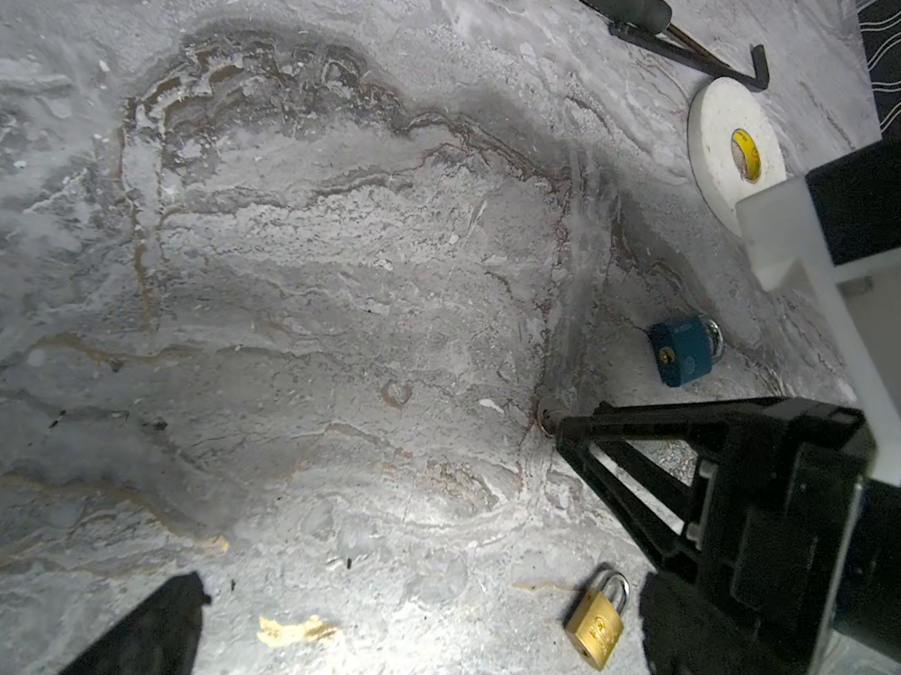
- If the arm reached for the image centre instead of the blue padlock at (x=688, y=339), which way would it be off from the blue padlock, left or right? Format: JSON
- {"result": "left"}
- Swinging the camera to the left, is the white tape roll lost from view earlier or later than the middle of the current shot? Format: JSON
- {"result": "earlier"}
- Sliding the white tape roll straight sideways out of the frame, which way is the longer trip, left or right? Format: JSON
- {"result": "left"}
